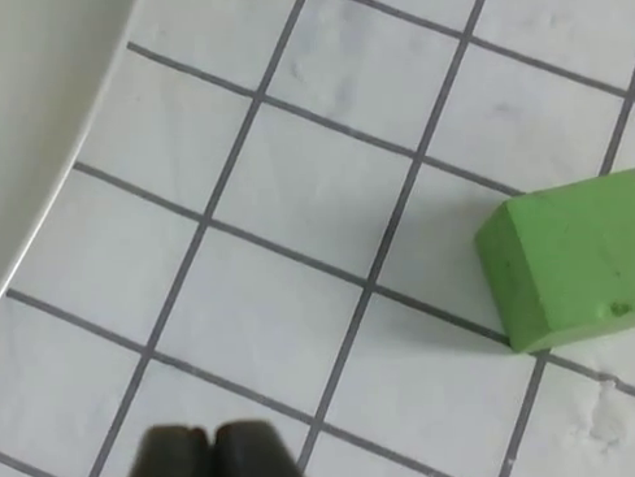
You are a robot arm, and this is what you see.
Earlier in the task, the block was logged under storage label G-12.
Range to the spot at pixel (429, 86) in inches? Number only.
14
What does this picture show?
A wrist camera's view of a green block and part of a whitish curved object on a white surface with a grid of dark lines.
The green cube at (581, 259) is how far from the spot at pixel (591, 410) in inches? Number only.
2
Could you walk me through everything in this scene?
A pale surface marked with a grid of dark grey lines fills most of the view. A green block comes in from the right edge, and a smooth whitish object with a gently curved edge is at the left. Blurry dark gripper tips show at the bottom.
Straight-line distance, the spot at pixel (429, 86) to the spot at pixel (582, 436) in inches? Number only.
4
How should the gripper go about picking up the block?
Line the jaws up with two opposite flat sides and close them gently.
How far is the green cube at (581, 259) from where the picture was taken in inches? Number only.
12
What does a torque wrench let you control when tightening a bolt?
How much twisting force is applied
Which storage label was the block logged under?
It was logged under label G-12.
